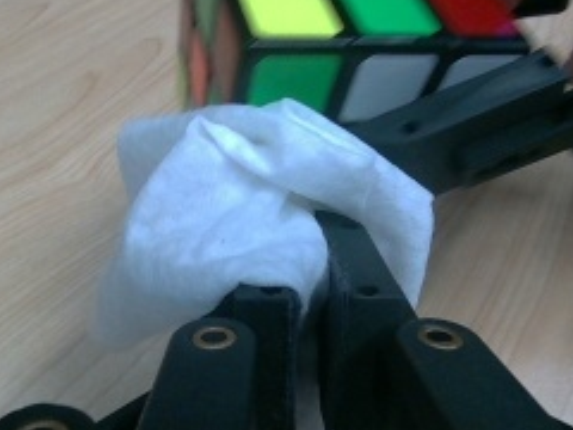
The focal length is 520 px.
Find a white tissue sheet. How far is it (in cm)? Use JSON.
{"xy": [232, 168], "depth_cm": 9.4}
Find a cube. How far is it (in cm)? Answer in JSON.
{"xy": [342, 29], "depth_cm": 11.6}
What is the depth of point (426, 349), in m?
0.069
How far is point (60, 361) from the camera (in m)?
0.162
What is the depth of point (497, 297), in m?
0.193
